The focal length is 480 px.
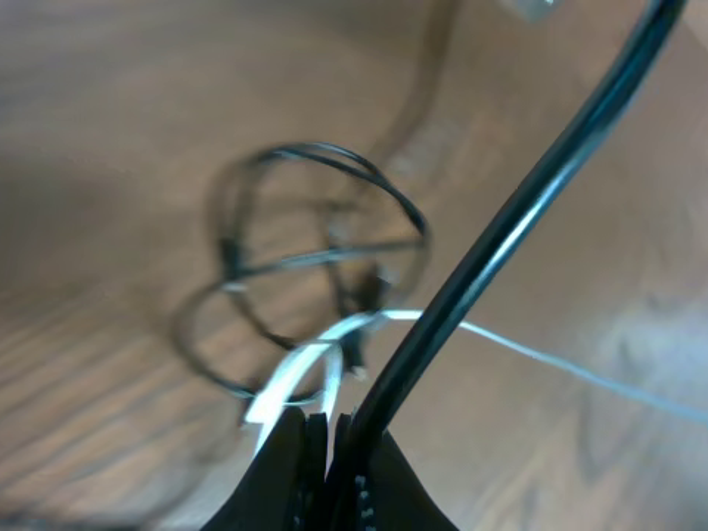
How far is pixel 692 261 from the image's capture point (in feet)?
1.599

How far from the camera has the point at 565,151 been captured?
75 mm

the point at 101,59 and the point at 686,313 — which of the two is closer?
the point at 101,59

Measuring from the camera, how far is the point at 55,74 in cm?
26.7

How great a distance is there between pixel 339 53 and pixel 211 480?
0.306 metres

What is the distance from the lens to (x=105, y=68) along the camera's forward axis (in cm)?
28.1

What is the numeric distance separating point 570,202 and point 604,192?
0.052 metres

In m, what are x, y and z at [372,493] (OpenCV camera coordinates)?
(0.002, 0.031, 0.064)

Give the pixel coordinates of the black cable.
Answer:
[506,221]

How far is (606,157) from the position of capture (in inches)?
18.78

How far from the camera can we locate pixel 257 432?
10.15 inches

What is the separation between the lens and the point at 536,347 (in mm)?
364

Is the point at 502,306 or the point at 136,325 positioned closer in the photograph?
the point at 136,325

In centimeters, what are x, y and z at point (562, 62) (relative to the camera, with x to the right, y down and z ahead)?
(21.1, -20.6, 49.3)

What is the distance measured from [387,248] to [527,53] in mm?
280

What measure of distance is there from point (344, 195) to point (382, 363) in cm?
11.5

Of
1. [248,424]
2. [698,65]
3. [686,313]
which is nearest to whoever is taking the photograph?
[248,424]

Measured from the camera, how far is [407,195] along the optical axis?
0.353 metres
